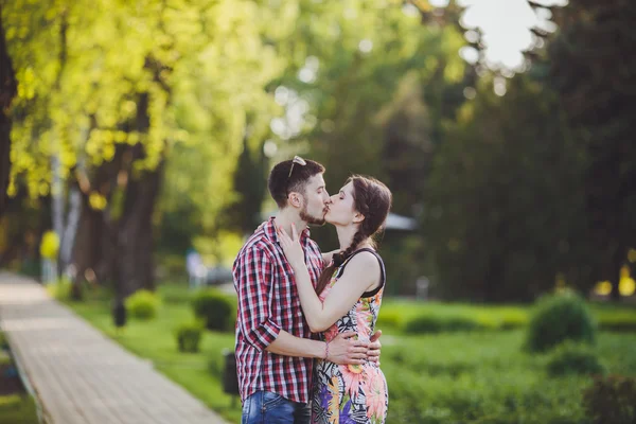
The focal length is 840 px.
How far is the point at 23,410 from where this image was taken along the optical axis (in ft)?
30.5

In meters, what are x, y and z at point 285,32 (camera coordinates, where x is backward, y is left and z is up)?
(-25.17, 0.96, 5.35)

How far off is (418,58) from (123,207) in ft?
63.6

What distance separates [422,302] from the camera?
1082 inches

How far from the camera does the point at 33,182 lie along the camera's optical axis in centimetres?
1526

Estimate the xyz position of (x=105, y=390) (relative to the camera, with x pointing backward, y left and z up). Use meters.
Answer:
(-10.88, 2.74, -2.30)

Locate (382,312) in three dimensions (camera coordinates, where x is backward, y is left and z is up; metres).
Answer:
(-22.78, -1.73, -2.70)

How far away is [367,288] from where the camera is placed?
393 centimetres

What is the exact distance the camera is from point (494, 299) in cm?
2789

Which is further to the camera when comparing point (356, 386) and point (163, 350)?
point (163, 350)

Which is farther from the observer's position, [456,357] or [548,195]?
[548,195]

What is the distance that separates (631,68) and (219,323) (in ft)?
41.4

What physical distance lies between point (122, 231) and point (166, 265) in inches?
994

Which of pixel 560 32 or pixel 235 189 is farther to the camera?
pixel 235 189

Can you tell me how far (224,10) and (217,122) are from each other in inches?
379

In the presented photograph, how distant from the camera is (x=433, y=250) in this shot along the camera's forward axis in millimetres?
29172

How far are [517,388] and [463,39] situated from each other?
225 inches

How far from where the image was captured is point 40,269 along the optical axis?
4747 cm

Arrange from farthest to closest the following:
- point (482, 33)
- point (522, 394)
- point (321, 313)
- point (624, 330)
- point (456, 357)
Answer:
point (624, 330) → point (456, 357) → point (522, 394) → point (482, 33) → point (321, 313)

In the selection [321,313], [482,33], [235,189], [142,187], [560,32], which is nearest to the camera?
[321,313]

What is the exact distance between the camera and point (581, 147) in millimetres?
27375

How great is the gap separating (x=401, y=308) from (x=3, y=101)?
1679cm

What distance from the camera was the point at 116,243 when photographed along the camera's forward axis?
2441 centimetres
